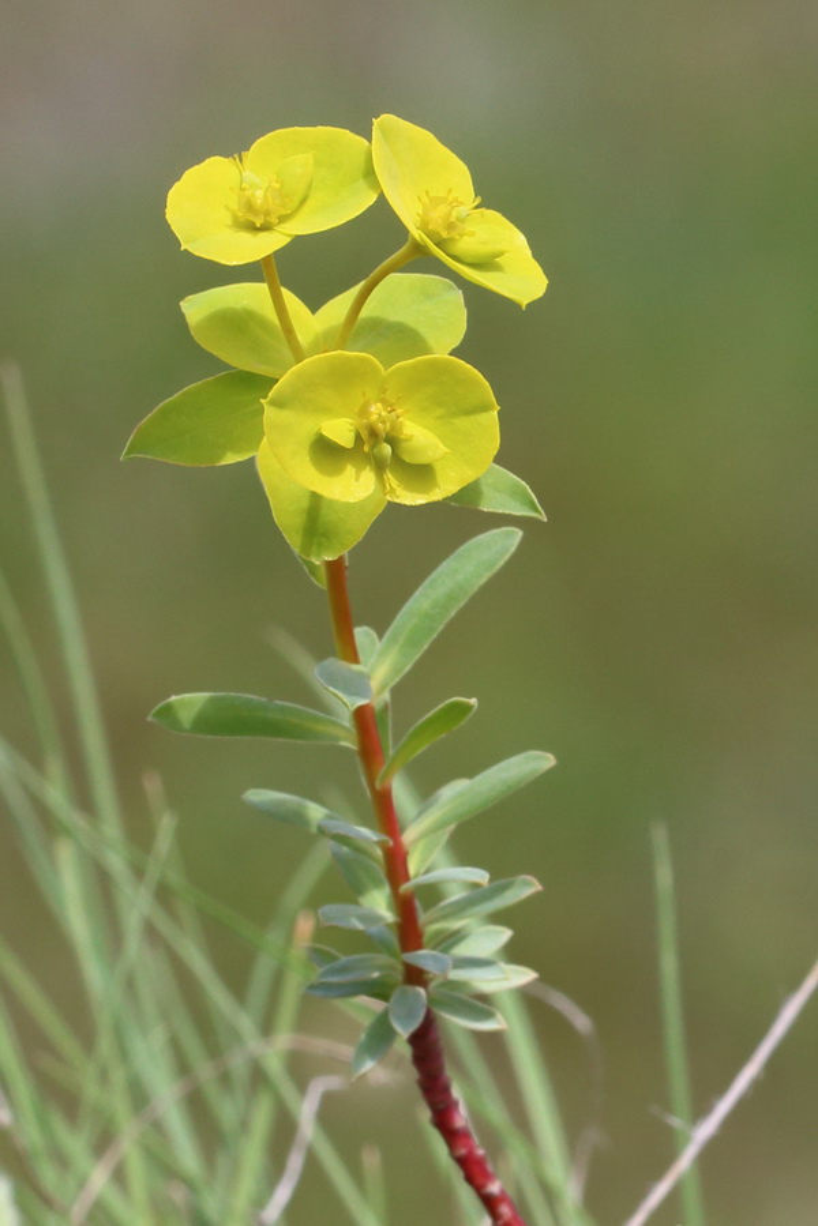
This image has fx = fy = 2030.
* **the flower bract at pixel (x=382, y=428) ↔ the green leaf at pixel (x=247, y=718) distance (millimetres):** 33
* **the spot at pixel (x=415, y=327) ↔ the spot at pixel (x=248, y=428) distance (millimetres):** 18
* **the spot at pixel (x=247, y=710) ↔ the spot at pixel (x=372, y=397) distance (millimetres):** 33
